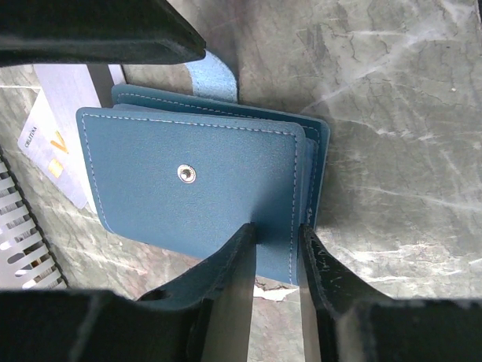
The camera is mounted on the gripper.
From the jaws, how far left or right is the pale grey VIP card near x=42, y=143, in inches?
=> 5.5 inches left
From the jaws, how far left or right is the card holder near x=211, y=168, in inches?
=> 1.1 inches left
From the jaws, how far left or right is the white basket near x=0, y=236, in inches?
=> 6.6 inches left
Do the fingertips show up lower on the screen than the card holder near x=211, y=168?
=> yes
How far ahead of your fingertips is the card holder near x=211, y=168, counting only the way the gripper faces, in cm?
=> 1.6 centimeters
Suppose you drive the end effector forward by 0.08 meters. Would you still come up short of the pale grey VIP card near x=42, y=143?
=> no
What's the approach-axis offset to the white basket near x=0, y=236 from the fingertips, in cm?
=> 2.3 centimeters
